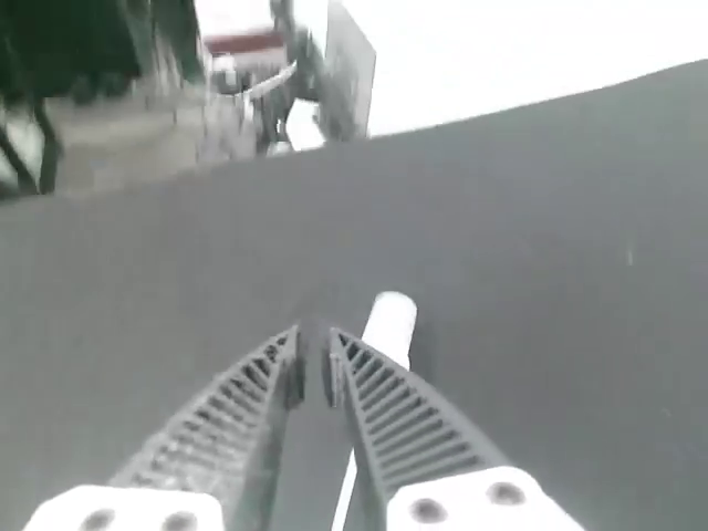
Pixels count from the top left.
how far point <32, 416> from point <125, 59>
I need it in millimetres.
1441 millimetres

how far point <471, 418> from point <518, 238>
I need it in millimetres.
88 millimetres

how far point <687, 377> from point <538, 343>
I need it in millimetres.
56 millimetres

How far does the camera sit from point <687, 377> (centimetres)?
19 centimetres

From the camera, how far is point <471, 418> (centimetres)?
18 centimetres

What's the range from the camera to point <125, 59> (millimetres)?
1389 millimetres

